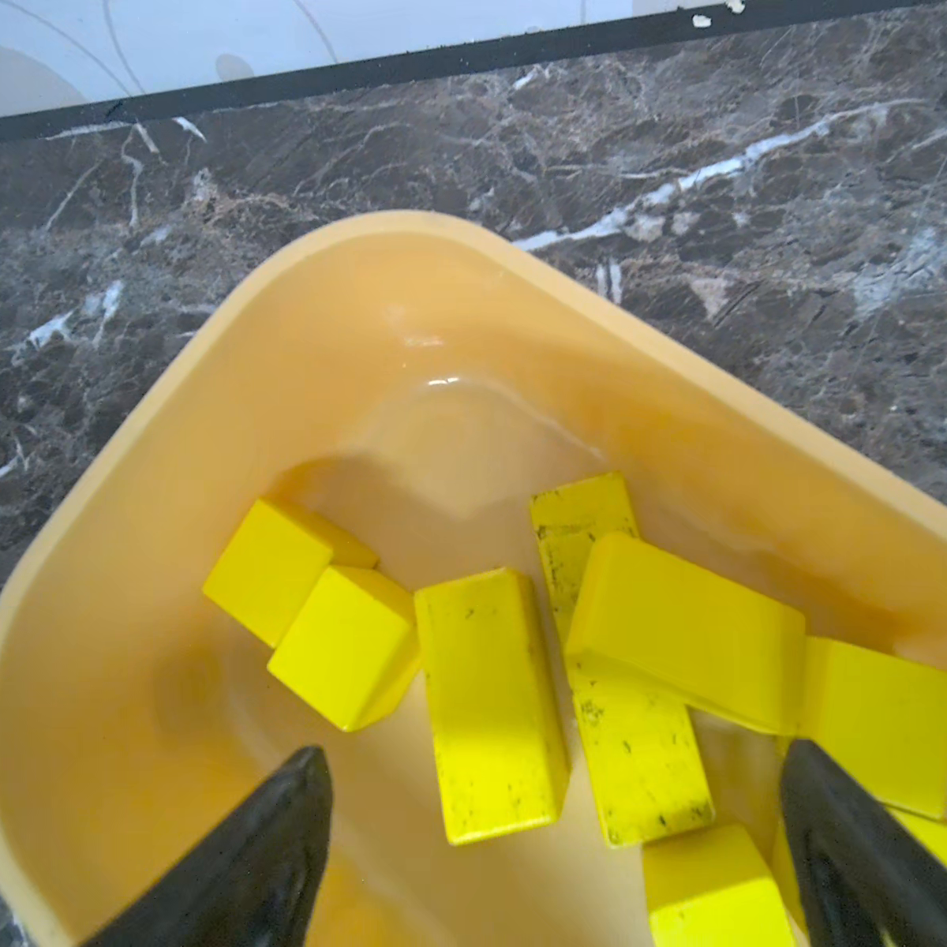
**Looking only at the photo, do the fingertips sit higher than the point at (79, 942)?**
Yes.

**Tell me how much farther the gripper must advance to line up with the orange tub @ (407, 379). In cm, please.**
Approximately 10.5cm.

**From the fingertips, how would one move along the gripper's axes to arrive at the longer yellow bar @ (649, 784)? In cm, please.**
2.4cm right, 4.3cm down and 2.7cm forward.

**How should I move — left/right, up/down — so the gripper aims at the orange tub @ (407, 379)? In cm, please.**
4.9cm left and 3.4cm up.

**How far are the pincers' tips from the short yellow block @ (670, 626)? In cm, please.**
Approximately 5.1cm.

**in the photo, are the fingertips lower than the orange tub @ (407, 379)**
Yes.

